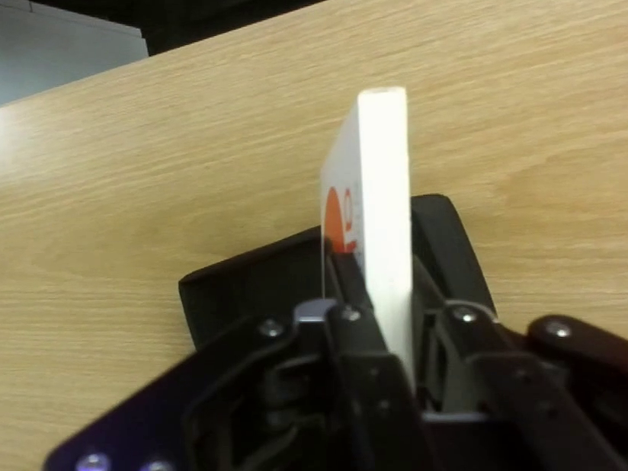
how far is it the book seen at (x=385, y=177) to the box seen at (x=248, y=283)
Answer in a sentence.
The box seen at (x=248, y=283) lies at a distance from the book seen at (x=385, y=177) of about 266 mm.

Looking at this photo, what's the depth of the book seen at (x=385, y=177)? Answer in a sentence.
Seen from the camera, the book seen at (x=385, y=177) lies at a depth of 153 mm.

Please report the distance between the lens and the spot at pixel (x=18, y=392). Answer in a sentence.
By my estimate, the spot at pixel (x=18, y=392) is 540 mm from the camera.

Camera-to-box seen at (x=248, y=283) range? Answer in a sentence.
Looking through the camera, the box seen at (x=248, y=283) is about 405 mm away.

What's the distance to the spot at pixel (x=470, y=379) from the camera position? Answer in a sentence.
From the viewpoint of this photo, the spot at pixel (x=470, y=379) is 109 mm away.

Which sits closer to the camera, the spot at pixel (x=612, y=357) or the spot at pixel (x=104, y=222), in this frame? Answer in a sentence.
Measured from the camera, the closer of the spot at pixel (x=612, y=357) and the spot at pixel (x=104, y=222) is the spot at pixel (x=612, y=357).

